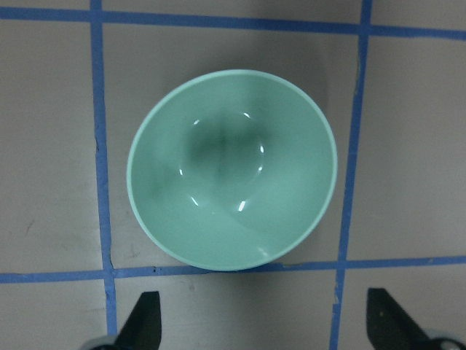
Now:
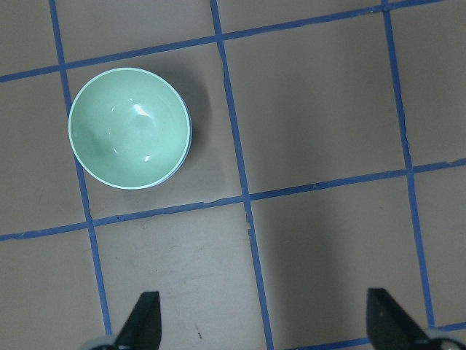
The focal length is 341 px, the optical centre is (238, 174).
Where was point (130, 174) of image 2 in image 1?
[196, 224]
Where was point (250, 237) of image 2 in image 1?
[334, 314]
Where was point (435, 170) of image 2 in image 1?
out of view
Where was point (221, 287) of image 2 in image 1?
out of view
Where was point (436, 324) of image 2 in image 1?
out of view
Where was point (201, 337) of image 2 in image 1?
out of view
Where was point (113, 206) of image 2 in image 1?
[150, 254]
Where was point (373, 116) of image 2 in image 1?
out of view
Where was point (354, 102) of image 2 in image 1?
out of view
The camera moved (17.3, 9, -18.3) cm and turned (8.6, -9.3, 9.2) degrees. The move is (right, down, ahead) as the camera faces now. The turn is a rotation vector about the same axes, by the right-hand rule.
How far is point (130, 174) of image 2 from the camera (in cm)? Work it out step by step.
Match in image 1: (196, 224)
Lens distortion: small
With the camera's turn undone = (196, 224) rotated by (-8.6, 9.3, -9.2) degrees = (264, 279)
Shift in x = 264 − 130 = 134 px
Pixels from centre = 264 − 238 = 26 px
Depth = (focal length × move right − pixels from centre × move ahead) / shift = (341 × 17.3 − 26 × (-18.3)) / 134 = (5899.3 − (-475.8)) / 134 = 6375.1 / 134 = 47.6 cm
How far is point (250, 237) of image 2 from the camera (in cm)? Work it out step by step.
Match in image 1: (334, 314)
Lens distortion: small
With the camera's turn undone = (334, 314) rotated by (-8.6, 9.3, -9.2) degrees = (437, 366)
Shift in x = 437 − 250 = 187 px
Pixels from centre = 437 − 238 = 199 px
Depth = (focal length × move right − pixels from centre × move ahead) / shift = (341 × 17.3 − 199 × (-18.3)) / 187 = (5899.3 − (-3641.7)) / 187 = 9541 / 187 = 51.0 cm
